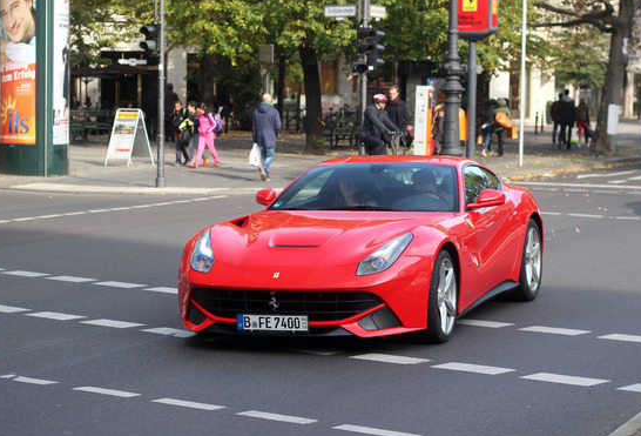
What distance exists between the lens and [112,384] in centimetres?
716

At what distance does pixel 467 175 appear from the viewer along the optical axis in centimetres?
986

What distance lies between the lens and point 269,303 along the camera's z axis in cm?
795

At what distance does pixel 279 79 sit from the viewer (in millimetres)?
47159

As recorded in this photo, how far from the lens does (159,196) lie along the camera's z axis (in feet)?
73.2

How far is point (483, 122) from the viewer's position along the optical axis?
38814mm

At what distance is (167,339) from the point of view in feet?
28.4

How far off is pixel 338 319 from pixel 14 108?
19408 millimetres

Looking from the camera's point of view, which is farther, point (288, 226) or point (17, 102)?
point (17, 102)

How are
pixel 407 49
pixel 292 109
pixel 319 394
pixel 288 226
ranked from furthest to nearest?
pixel 292 109 → pixel 407 49 → pixel 288 226 → pixel 319 394

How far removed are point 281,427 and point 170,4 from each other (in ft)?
93.8

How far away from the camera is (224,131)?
48218mm

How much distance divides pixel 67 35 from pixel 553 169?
12.4 meters

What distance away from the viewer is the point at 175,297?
10.6 metres

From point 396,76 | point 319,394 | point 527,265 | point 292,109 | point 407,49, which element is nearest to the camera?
point 319,394

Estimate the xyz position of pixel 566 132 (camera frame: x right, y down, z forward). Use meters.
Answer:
(8.76, -3.05, 43.05)

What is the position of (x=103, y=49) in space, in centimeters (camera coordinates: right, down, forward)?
(-1023, -793, 5720)

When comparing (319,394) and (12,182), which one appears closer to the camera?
(319,394)

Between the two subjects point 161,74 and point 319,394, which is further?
point 161,74

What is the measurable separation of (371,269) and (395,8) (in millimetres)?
26113

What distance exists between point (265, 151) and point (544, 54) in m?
14.9

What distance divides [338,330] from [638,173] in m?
23.6

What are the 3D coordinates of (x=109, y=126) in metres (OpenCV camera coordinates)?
(-7.28, -3.16, 41.85)
